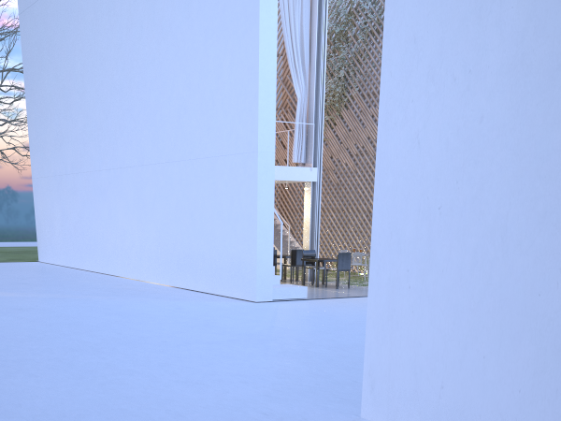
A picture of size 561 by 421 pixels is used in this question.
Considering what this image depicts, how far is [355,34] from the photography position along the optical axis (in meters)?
12.6

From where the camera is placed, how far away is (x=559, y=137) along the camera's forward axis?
256 centimetres

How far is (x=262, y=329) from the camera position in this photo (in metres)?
5.97

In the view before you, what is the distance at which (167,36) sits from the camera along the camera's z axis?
31.3 ft

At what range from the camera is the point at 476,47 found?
288 cm

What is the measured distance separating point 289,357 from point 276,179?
563cm

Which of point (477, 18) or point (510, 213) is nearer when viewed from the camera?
point (510, 213)

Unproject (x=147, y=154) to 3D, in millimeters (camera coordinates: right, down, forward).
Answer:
(-1612, -620, 10080)

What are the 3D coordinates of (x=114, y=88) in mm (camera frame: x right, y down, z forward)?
(-2120, -1448, 10905)

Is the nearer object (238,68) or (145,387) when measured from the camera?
(145,387)

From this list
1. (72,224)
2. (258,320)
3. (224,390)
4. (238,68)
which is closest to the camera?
(224,390)

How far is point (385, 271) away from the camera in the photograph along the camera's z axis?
10.5ft

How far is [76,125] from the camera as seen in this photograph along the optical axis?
12.2m

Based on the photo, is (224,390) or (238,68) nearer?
(224,390)

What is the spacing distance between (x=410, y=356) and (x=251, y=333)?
2837mm

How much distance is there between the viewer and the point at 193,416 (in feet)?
10.6

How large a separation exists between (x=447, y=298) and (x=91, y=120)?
947cm

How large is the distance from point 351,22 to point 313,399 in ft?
32.1

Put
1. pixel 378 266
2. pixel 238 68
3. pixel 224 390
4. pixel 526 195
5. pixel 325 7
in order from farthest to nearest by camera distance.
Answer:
pixel 325 7 > pixel 238 68 > pixel 224 390 > pixel 378 266 > pixel 526 195

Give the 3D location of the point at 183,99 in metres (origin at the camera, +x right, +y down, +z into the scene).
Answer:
(-1.05, -1.11, 9.23)

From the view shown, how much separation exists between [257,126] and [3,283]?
3.97 m

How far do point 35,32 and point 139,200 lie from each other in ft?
15.0

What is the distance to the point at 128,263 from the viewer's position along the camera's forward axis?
10701 millimetres
